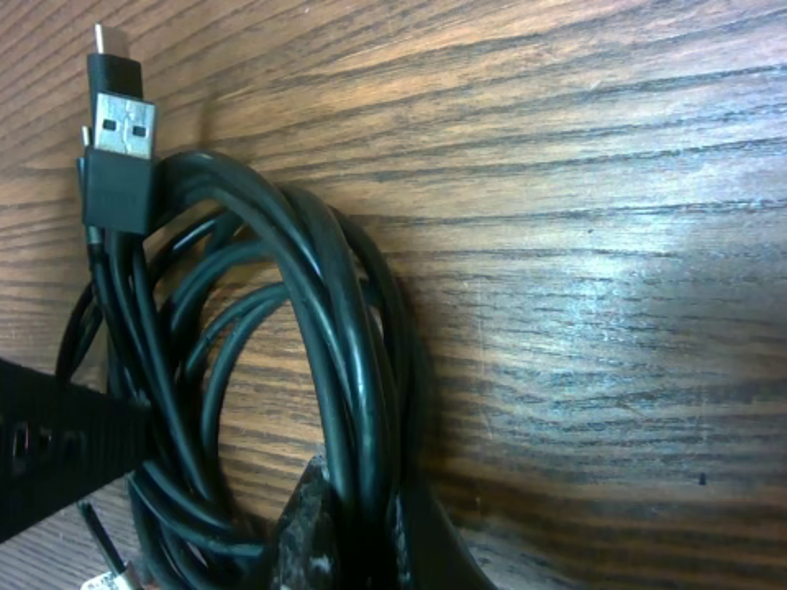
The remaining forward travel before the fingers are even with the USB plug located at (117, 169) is 0.049 m.
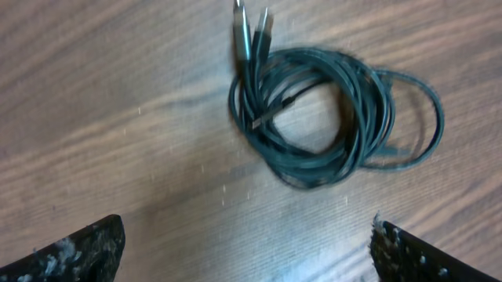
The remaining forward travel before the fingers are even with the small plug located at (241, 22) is 0.104 m.
